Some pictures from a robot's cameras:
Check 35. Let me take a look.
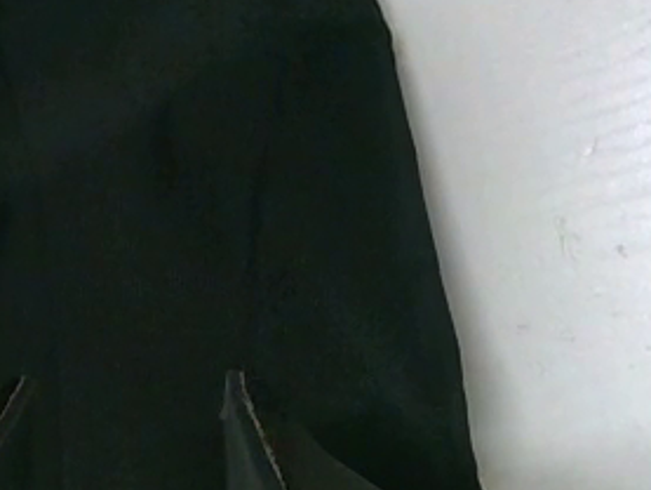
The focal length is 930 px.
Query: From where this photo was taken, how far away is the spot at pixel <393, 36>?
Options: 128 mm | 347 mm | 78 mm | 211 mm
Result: 211 mm
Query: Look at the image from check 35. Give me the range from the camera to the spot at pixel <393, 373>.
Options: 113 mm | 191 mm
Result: 191 mm
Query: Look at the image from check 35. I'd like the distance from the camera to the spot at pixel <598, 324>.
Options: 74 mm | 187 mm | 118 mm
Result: 187 mm
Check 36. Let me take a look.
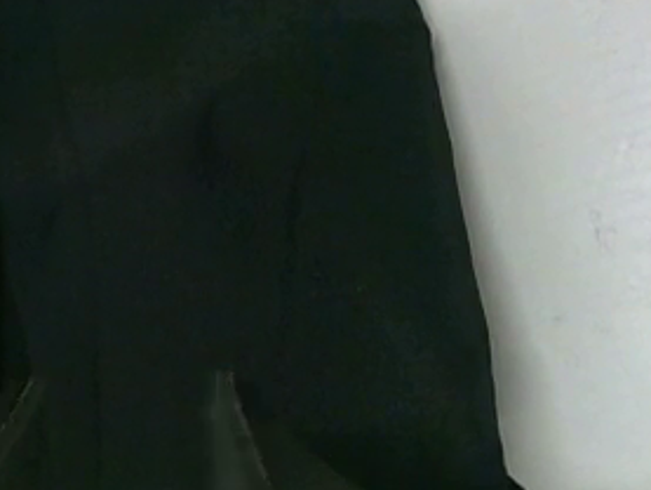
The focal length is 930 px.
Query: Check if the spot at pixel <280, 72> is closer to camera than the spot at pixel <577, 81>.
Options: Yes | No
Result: No
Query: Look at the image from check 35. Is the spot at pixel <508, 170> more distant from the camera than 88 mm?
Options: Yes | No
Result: Yes
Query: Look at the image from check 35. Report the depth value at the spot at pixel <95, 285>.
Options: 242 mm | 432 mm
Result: 242 mm
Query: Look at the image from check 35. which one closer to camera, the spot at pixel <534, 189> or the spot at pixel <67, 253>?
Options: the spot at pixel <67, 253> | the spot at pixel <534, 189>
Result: the spot at pixel <534, 189>
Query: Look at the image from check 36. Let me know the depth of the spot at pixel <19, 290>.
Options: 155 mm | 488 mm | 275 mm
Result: 275 mm
